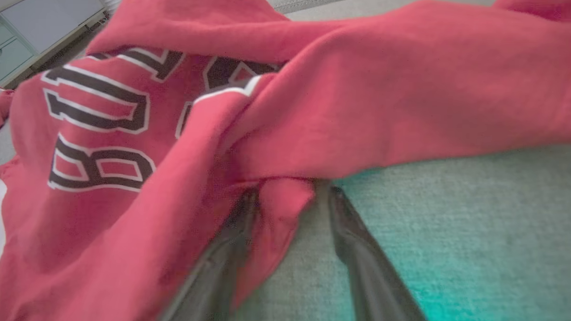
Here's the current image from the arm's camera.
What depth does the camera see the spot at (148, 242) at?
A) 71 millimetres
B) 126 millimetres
A
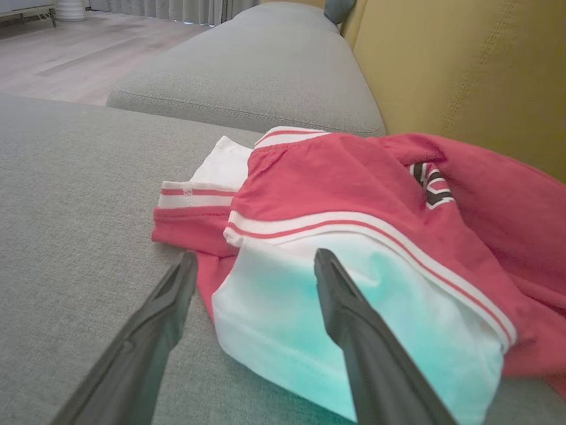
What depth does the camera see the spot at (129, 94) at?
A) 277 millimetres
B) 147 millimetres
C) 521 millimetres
C
